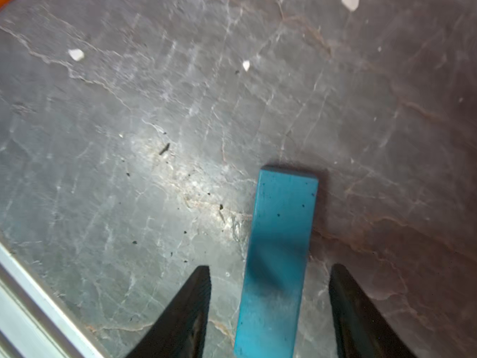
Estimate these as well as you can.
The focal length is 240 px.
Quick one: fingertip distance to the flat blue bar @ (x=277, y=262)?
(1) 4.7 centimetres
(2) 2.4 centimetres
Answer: 2
